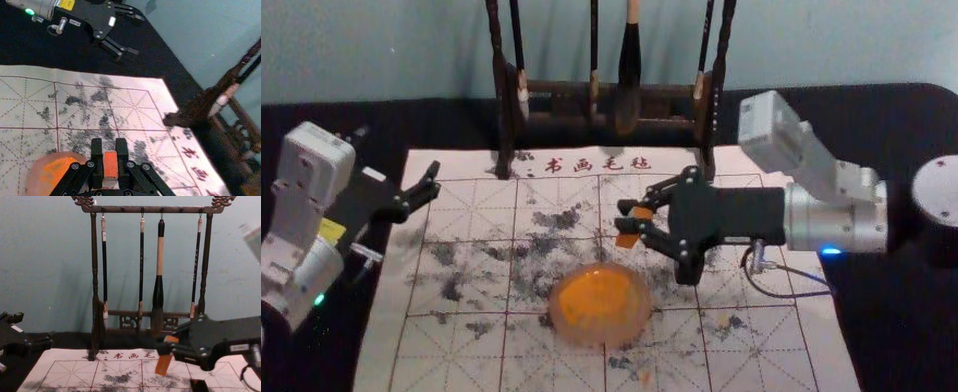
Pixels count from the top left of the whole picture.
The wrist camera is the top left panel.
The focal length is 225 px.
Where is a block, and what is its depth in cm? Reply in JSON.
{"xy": [110, 166], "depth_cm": 14.0}
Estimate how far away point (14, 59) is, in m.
0.425
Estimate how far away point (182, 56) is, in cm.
62.0
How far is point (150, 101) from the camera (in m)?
0.449
